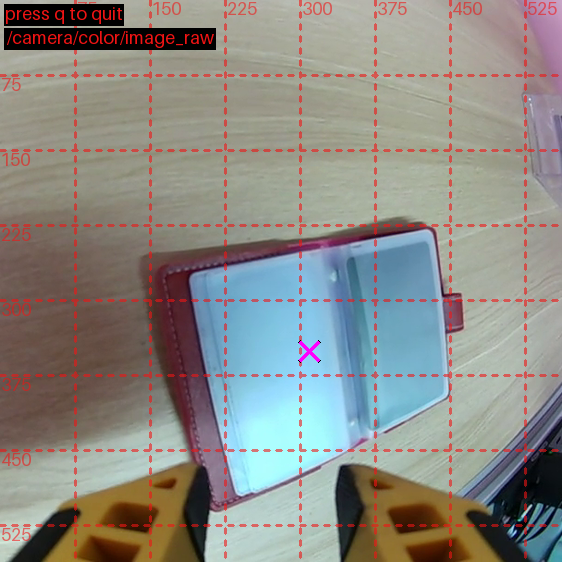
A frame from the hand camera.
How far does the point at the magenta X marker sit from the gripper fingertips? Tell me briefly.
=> Estimated at 7.6 centimeters.
